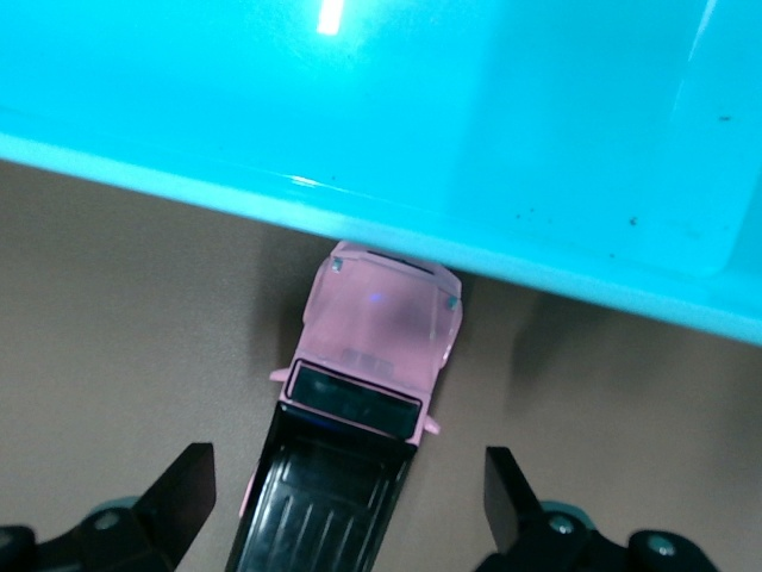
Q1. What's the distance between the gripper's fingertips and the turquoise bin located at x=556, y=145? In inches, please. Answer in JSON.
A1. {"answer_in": 5.1}

